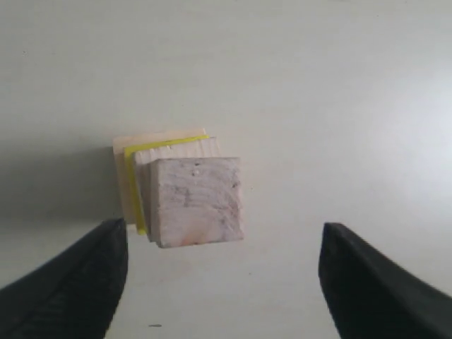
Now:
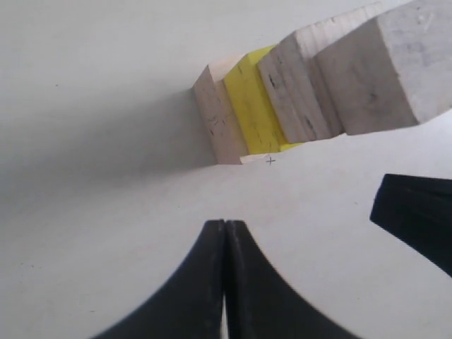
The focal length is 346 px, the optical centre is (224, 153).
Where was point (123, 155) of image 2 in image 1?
[33, 198]
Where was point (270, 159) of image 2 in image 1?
hidden
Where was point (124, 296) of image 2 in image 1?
out of view
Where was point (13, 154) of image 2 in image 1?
out of view
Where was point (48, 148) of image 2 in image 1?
out of view
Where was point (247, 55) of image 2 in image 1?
[123, 149]
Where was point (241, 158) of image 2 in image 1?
[126, 225]
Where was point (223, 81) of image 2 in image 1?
[123, 155]
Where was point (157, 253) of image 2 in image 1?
hidden
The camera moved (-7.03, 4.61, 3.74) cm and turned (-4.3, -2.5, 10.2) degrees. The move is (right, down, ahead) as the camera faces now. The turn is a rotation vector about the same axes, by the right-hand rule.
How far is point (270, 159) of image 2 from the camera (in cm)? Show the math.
Same point in image 1: hidden, so can't triangulate
Depth by eye: about 34.5 cm
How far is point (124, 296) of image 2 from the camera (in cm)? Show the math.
Same point in image 1: out of view, so can't triangulate
Depth by eye: about 30.8 cm
